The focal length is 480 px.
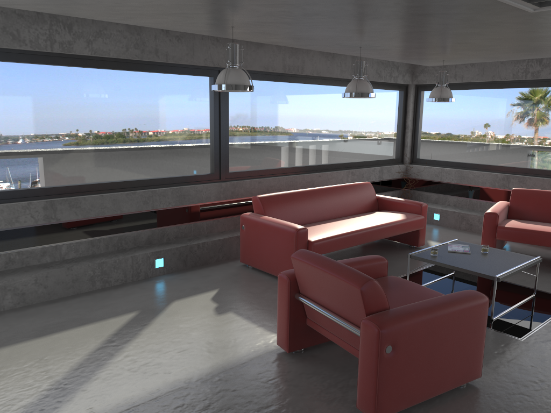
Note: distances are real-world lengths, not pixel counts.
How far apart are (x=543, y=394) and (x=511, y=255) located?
83.3 inches

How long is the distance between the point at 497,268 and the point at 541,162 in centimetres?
370

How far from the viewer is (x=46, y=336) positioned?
13.3 ft

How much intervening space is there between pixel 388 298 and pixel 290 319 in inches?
30.1

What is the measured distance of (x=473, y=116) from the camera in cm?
824

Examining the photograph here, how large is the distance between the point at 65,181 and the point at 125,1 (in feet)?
8.16

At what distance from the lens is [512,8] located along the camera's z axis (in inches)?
134

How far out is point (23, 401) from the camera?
3130mm

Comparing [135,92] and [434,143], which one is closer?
[135,92]

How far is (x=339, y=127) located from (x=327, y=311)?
16.7ft

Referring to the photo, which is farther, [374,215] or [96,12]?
[374,215]

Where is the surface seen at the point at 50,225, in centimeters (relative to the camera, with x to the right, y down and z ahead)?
(-236, 20, 502)

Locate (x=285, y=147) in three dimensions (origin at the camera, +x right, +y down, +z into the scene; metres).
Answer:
(0.16, -0.90, 7.23)

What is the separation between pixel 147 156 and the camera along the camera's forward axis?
5772 mm

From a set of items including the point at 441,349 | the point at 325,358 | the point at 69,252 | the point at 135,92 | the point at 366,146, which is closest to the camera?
the point at 441,349

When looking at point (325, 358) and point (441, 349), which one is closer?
point (441, 349)

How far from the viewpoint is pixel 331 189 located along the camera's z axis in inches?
263

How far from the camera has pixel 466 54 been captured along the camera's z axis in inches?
234

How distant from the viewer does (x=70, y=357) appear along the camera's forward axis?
3695 millimetres

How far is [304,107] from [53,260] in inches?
165

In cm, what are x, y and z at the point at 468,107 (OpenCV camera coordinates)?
(336, -172, 829)

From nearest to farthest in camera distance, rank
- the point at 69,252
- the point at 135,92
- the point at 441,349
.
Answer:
the point at 441,349 < the point at 69,252 < the point at 135,92

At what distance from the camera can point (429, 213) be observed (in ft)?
27.8
